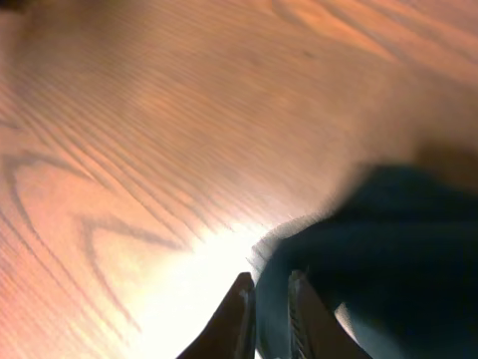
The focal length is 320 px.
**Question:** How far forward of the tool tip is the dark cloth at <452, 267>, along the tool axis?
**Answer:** That'd be 77 millimetres.

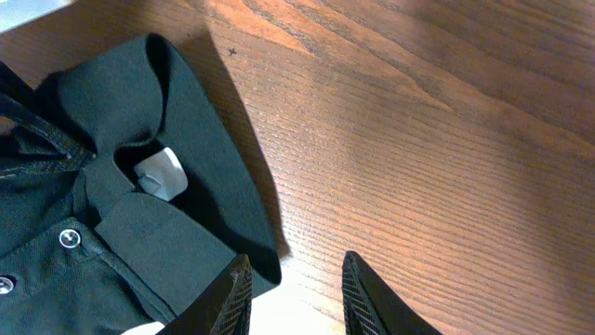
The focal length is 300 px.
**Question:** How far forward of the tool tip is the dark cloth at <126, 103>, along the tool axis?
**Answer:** That'd be 107 millimetres.

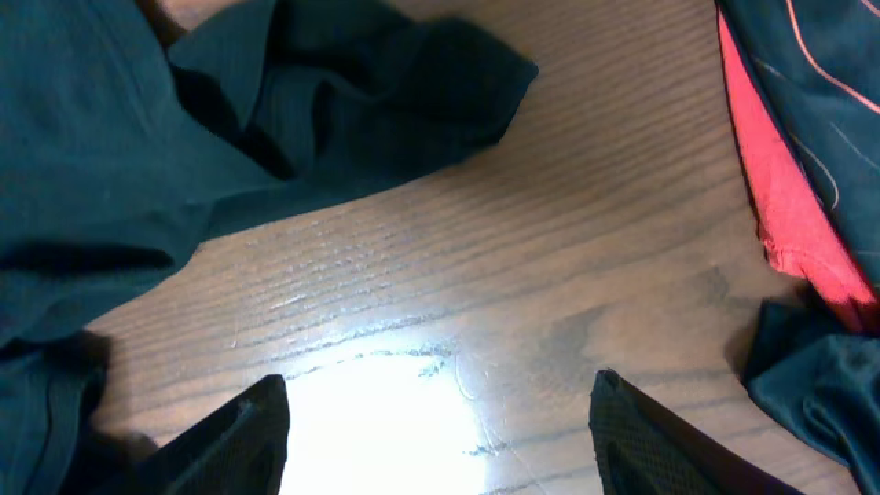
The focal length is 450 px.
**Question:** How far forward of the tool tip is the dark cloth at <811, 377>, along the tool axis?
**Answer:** That'd be 82 millimetres.

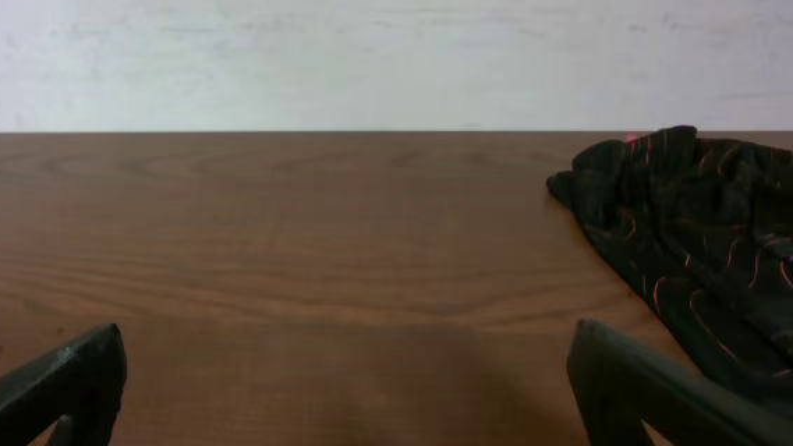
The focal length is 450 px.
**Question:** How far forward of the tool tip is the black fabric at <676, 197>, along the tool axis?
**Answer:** That'd be 304 millimetres.

